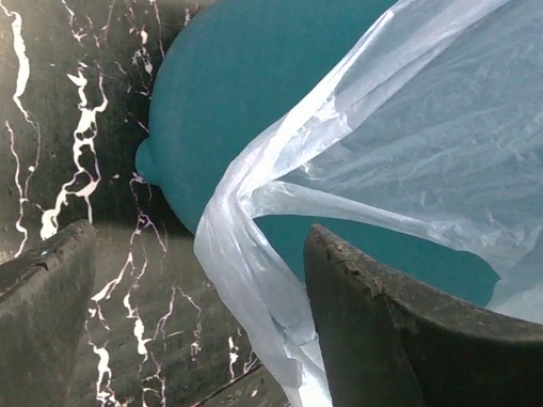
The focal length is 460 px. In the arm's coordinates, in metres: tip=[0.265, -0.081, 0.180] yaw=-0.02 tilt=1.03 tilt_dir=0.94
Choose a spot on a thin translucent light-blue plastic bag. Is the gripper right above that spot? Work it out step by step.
Thin translucent light-blue plastic bag: at (472, 139)
Where the gripper would land: (0, 185)
Offset right in the image ≈ 0.073 m
Offset up in the image ≈ 0.029 m
Image right, in the arm's axes = (cos(yaw), sin(yaw)) = (cos(-0.02), sin(-0.02)) = (1.000, -0.020)
Image up, in the arm's axes = (-sin(yaw), cos(yaw)) = (0.020, 1.000)
Move = offset right × image right + offset up × image up = 0.073 × (1.000, -0.020) + 0.029 × (0.020, 1.000) = (0.074, 0.028) m
Goal = tip + move = (0.265, -0.081) + (0.074, 0.028) = (0.339, -0.053) m
Length of the move = √(0.074² + 0.028²) = 0.079 m
Lined up (within 0.02 m)? 0.079 ≥ 0.02, so no
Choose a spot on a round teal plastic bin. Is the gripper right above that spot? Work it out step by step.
Round teal plastic bin: at (255, 50)
Where the gripper would land: (0, 185)
Offset right in the image ≈ 0.083 m
Offset up in the image ≈ 0.073 m
Image right, in the arm's axes = (cos(yaw), sin(yaw)) = (cos(-0.02), sin(-0.02)) = (1.000, -0.020)
Image up, in the arm's axes = (-sin(yaw), cos(yaw)) = (0.020, 1.000)
Move = offset right × image right + offset up × image up = 0.083 × (1.000, -0.020) + 0.073 × (0.020, 1.000) = (0.084, 0.071) m
Goal = tip + move = (0.265, -0.081) + (0.084, 0.071) = (0.349, -0.010) m
Length of the move = √(0.084² + 0.071²) = 0.110 m
Lined up (within 0.02 m)? 0.110 ≥ 0.02, so no
